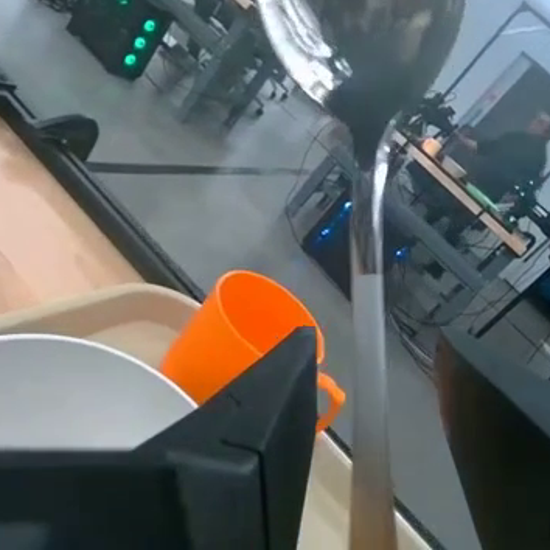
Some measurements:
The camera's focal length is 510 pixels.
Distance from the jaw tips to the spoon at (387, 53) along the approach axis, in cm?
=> 2.6 centimetres
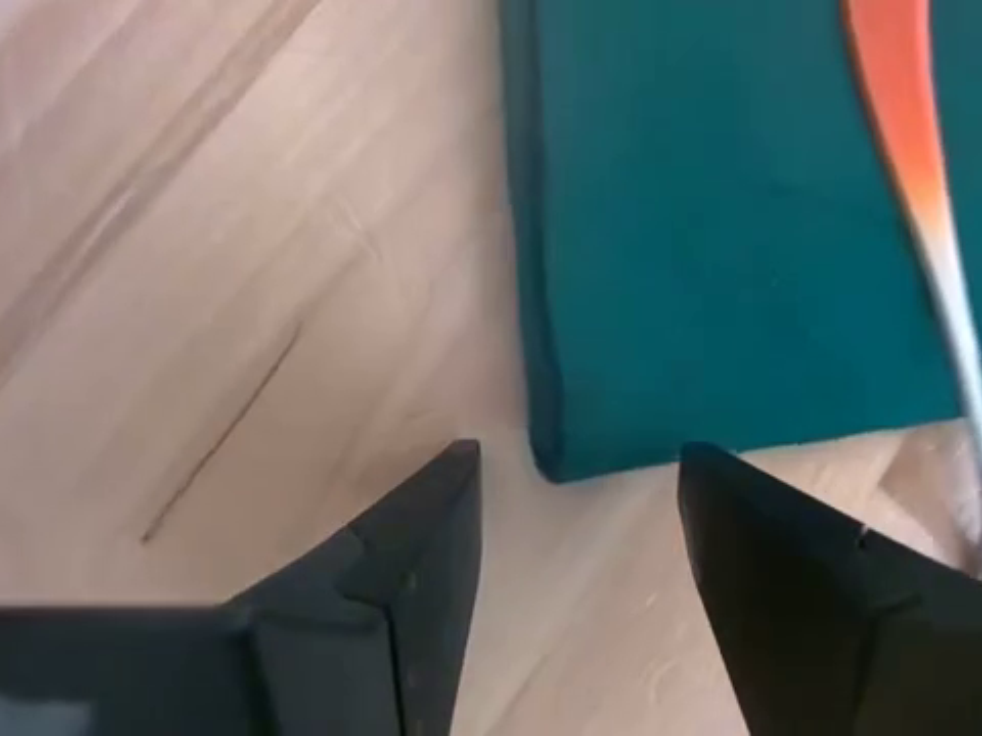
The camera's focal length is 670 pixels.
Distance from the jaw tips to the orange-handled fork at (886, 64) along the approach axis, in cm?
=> 3.5 centimetres
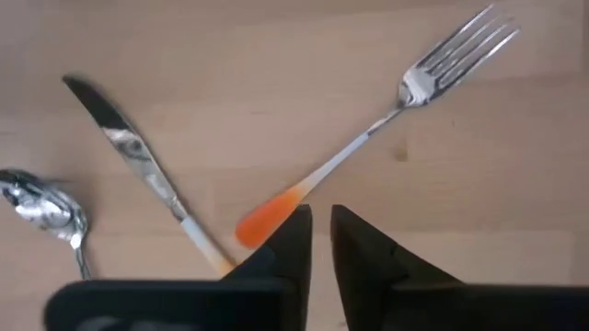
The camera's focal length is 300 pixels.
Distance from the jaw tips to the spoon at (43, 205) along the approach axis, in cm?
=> 7.8 centimetres
